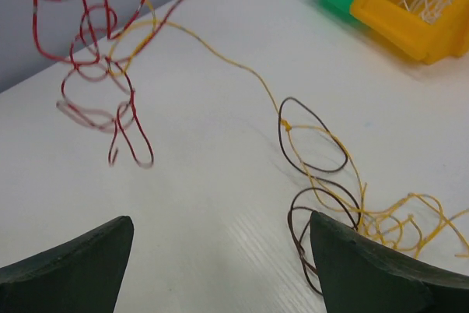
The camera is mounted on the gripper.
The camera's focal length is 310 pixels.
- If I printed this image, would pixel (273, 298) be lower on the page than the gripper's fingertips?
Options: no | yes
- yes
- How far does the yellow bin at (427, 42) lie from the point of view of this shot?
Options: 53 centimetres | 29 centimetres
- 29 centimetres
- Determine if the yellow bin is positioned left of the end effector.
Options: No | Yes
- No
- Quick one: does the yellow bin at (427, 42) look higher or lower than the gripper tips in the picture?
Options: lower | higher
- higher
